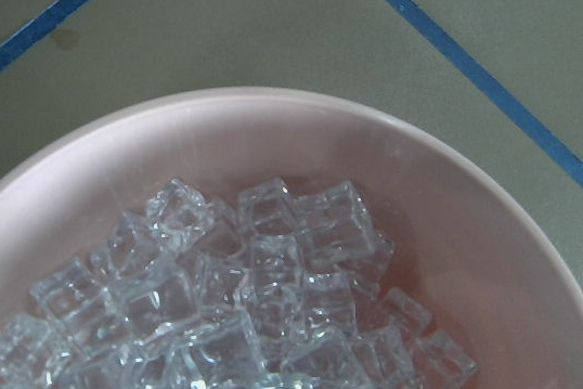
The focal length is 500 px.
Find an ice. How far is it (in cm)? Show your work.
Location: (27, 352)
Edges: (3, 330), (55, 378)
Size in the image = √((55 - 3)² + (378 - 330)²) = 71 px
Physical size ≈ 2.5 cm
Depth = focal length × physical size / size in the image = 500 × 2.5 / 71 = 17.6 cm
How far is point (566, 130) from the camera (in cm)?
25.8
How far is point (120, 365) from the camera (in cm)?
17.2
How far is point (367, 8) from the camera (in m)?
0.260
